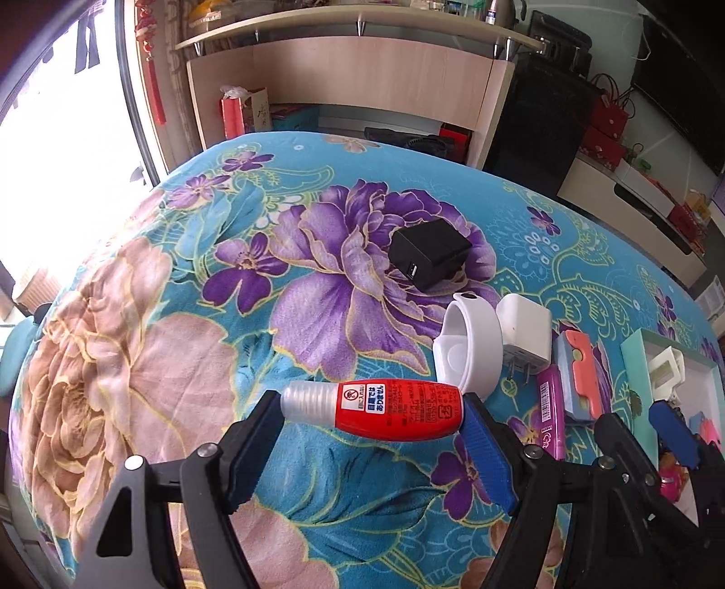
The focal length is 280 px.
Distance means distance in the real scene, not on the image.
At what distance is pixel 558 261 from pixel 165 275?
35.4 cm

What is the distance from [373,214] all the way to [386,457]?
0.645 feet

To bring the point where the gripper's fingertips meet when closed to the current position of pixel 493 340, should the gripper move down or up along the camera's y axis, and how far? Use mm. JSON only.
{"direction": "up", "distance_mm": 24}

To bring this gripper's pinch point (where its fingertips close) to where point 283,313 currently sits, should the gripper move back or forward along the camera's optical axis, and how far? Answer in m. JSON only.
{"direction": "forward", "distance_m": 0.043}

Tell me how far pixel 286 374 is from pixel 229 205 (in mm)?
186

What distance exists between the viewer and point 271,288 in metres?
0.18

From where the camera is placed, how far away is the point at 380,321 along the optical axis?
17.7cm

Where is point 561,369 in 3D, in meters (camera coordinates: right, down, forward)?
(0.132, 0.035, 0.155)

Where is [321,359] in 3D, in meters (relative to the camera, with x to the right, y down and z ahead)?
(-0.027, 0.023, 0.158)

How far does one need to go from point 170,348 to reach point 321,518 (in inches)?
5.46

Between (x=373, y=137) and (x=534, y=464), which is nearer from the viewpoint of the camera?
(x=534, y=464)

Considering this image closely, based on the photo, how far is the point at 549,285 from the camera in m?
0.21

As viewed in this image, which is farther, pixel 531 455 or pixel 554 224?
pixel 554 224

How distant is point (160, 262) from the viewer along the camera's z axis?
182 millimetres

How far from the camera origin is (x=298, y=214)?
0.23 m

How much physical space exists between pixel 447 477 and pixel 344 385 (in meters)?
0.08

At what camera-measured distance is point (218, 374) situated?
0.15 meters

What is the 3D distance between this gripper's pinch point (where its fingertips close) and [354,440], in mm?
29

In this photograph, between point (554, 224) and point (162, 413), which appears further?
point (554, 224)

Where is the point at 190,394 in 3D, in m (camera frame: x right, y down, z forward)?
(-0.105, 0.045, 0.136)

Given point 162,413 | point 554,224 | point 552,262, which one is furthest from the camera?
point 554,224

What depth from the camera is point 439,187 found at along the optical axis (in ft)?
0.89

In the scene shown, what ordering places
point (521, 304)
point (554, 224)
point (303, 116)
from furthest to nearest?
point (303, 116)
point (554, 224)
point (521, 304)

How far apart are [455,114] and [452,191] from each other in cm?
111.7

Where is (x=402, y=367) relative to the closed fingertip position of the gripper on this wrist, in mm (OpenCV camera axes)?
(20, -6, 30)

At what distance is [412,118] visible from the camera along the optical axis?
1.17 metres

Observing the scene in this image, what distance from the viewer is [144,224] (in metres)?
0.20
